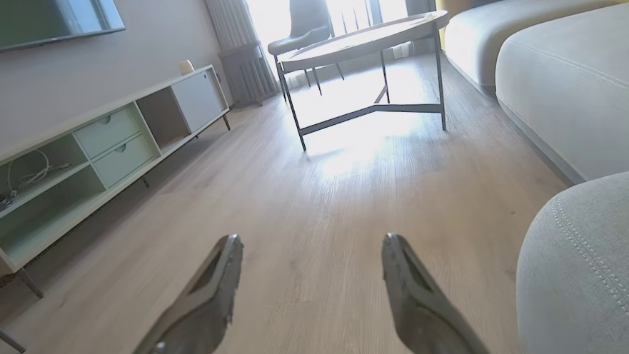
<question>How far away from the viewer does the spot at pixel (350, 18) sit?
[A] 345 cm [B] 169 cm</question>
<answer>A</answer>
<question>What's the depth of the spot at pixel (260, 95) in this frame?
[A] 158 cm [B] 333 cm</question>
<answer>B</answer>
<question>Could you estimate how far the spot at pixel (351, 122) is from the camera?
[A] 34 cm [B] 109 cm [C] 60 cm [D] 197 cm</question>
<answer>D</answer>
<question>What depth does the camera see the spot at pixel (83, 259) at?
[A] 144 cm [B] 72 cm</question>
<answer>A</answer>
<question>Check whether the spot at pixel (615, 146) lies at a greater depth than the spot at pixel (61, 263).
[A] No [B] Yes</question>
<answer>A</answer>
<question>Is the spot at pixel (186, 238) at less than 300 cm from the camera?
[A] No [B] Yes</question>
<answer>B</answer>
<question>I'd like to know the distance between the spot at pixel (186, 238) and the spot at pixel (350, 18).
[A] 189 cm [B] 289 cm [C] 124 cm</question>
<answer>B</answer>
